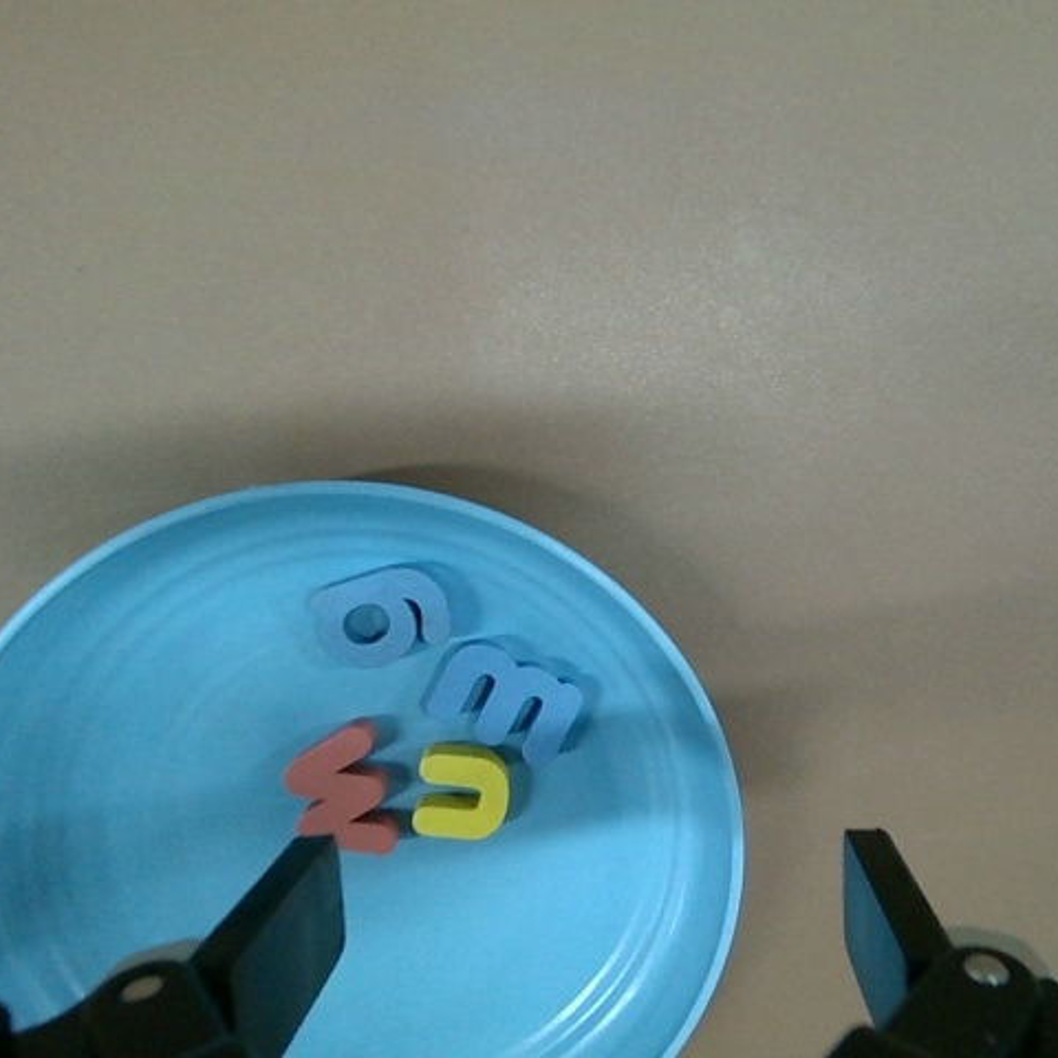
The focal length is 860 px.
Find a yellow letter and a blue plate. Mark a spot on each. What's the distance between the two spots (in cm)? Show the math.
Yellow letter: at (470, 792), depth: about 23.1 cm
Blue plate: at (162, 662), depth: about 21.4 cm
Gap in the image plane: about 8.4 cm
Depth gap = 23.1 - 21.4 = 1.7 cm
Distance = sqrt(gap in the image plane^2 + depth gap^2) = sqrt(8.4^2 + 1.7^2) = 8.6 cm
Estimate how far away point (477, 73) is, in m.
0.21
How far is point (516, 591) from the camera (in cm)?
22.2
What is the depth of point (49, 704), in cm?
20.6
